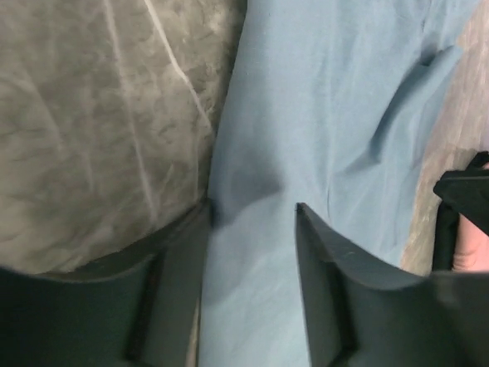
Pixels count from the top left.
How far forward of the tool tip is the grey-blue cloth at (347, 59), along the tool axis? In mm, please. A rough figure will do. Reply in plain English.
Moving straight along its axis, the tool tip reaches the level of the grey-blue cloth after 93 mm.
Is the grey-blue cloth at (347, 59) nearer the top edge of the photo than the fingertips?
Yes.
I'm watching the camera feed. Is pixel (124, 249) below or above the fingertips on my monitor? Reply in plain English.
Pixel (124, 249) appears below the fingertips in the photo.
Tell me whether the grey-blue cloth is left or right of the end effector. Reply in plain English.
Aligning the TCP with the grey-blue cloth requires a shift to the right.
